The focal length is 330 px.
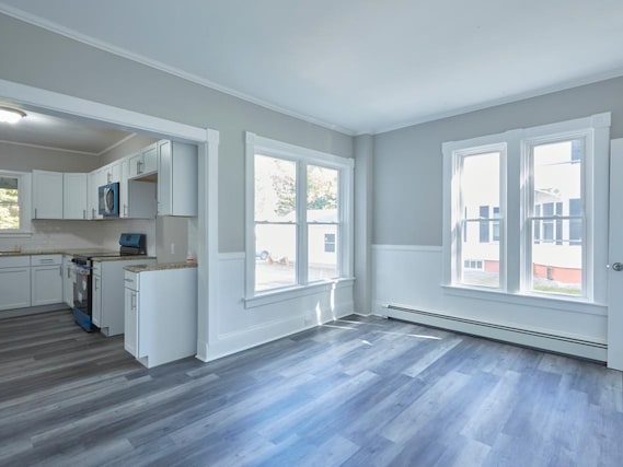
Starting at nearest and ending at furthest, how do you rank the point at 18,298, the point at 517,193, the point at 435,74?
the point at 435,74
the point at 517,193
the point at 18,298

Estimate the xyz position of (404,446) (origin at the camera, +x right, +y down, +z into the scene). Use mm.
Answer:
(562, 1293, 2015)

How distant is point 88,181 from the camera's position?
561 cm

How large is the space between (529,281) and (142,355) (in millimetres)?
4115

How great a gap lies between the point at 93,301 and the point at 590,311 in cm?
555

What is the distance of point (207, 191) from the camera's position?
326 cm

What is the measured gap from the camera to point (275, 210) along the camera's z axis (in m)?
4.06

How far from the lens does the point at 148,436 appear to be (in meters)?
2.07

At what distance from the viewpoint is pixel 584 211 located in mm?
3382

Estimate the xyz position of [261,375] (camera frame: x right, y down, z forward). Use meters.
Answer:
(-0.45, 1.27, 2.95)

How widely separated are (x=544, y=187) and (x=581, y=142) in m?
0.53

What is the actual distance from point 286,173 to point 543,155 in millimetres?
2895

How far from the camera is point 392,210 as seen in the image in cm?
480

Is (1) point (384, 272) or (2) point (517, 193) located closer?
(2) point (517, 193)

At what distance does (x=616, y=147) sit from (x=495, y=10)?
6.29 ft

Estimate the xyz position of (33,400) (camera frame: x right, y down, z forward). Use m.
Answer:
(-2.13, 1.28, 2.50)

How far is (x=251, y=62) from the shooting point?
2.89 m

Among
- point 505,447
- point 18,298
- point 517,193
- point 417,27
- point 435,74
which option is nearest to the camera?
point 505,447

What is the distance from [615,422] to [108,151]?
7.22 meters

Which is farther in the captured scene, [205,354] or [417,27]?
[205,354]

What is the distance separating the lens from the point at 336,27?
7.85ft

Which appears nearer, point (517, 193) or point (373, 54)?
point (373, 54)

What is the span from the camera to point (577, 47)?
2.72m
